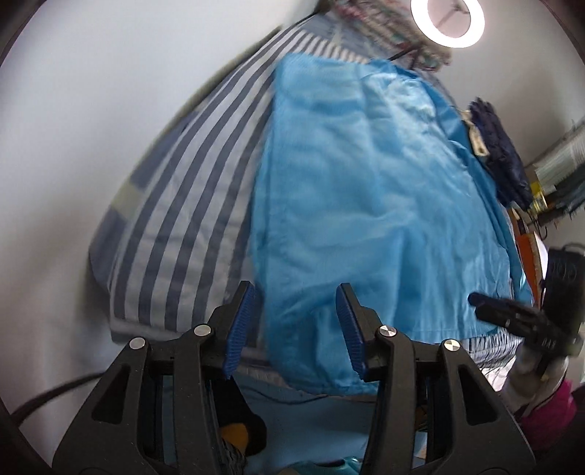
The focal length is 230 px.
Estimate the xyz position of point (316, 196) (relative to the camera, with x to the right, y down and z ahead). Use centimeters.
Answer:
(2.4, -3.7, 23.0)

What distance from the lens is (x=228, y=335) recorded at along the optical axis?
0.249 ft

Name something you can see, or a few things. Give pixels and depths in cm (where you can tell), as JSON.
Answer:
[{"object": "striped bed", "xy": [190, 204], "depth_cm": 18.4}, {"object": "lit ring light", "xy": [448, 22]}]

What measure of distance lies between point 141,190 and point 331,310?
209 mm

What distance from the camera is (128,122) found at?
0.458ft

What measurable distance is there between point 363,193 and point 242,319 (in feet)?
0.685

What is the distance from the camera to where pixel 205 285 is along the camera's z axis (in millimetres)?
166

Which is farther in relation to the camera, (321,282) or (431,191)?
(431,191)

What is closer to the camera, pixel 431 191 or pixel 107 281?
pixel 107 281

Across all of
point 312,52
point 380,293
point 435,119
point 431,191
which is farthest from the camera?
point 435,119

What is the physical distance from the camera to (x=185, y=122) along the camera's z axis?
0.224 meters

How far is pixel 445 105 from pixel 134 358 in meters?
0.790

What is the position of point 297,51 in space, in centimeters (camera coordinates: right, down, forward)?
(0.8, -39.8, 38.0)

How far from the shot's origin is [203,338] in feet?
0.228

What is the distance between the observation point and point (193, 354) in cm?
6.0

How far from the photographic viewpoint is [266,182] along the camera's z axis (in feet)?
0.707

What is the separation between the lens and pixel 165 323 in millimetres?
143

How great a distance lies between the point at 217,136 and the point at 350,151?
0.546 feet
